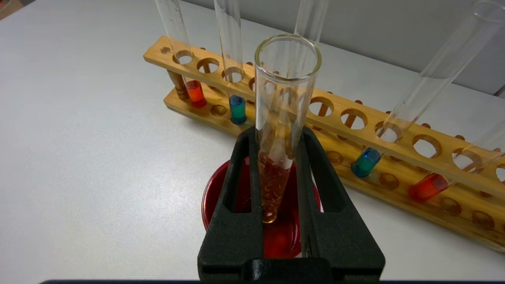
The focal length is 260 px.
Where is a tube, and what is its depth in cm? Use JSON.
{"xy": [481, 25], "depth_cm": 12.2}
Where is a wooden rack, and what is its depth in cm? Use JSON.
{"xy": [465, 209], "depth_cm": 24.8}
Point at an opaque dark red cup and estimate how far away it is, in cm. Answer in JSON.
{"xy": [281, 232], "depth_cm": 24.4}
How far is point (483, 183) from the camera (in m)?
0.186
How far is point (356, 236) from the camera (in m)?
0.084
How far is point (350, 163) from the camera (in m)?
0.277
